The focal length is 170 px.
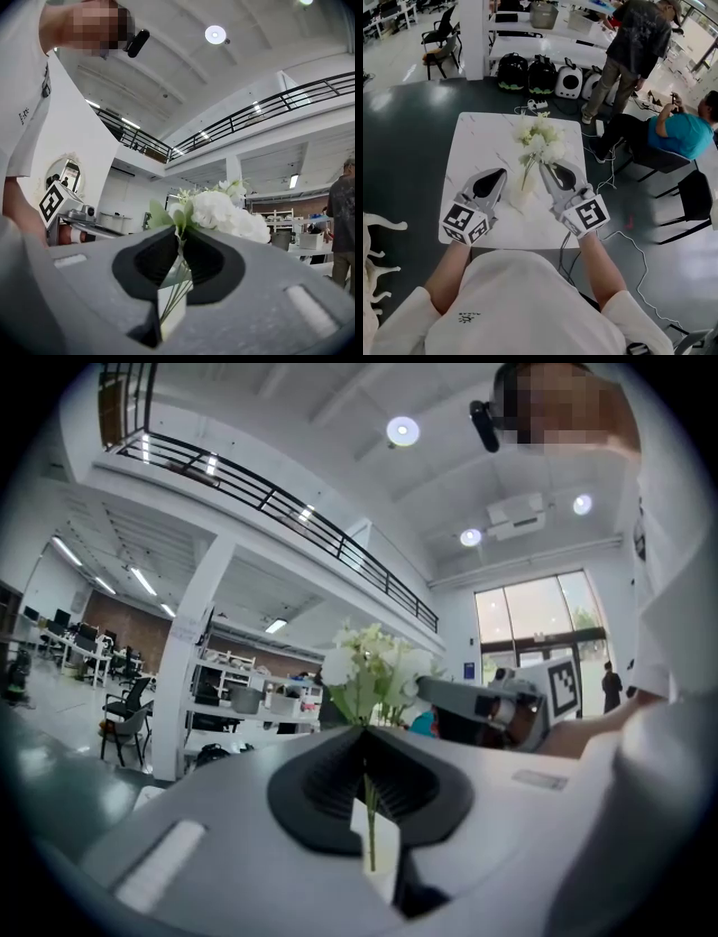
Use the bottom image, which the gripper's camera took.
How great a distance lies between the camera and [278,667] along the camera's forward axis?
598.8cm

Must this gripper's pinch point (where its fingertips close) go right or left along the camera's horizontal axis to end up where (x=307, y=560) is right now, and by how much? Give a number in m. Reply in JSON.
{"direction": "left", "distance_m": 0.680}

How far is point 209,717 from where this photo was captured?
1599mm

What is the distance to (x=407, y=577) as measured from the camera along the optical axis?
4229 millimetres

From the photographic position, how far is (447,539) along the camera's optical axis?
430.3 centimetres

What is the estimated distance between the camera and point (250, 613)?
3253mm

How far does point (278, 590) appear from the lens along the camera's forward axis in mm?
2626

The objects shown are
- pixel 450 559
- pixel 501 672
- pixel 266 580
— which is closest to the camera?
pixel 501 672

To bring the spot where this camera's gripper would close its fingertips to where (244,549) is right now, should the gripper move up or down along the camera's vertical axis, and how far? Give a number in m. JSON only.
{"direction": "up", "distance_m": 1.054}

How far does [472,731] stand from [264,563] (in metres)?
2.206

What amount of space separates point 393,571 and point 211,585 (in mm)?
3586

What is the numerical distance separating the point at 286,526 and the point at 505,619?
18.030ft

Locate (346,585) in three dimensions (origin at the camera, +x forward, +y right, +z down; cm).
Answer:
(236.1, -19.7, -85.0)

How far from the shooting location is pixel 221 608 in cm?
314.0

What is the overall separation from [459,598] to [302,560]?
15.696ft

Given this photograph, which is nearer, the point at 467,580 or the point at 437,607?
the point at 467,580

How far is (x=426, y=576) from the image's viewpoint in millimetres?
4926

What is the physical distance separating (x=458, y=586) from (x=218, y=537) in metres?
5.915

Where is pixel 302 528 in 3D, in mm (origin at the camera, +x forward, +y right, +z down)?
(2343, -945, -1879)

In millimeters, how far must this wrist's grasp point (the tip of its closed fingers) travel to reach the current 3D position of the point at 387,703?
64

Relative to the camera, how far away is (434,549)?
4.793m

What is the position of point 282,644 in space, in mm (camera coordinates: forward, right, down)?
(2000, -983, 9)

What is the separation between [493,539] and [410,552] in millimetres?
2454

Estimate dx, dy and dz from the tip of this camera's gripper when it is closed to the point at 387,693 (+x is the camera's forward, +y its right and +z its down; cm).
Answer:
(6.0, 2.0, -0.3)

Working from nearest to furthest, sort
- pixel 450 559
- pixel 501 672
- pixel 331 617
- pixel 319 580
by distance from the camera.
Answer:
pixel 501 672
pixel 319 580
pixel 331 617
pixel 450 559

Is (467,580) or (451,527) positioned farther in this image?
(467,580)

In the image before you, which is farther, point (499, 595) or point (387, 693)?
point (499, 595)
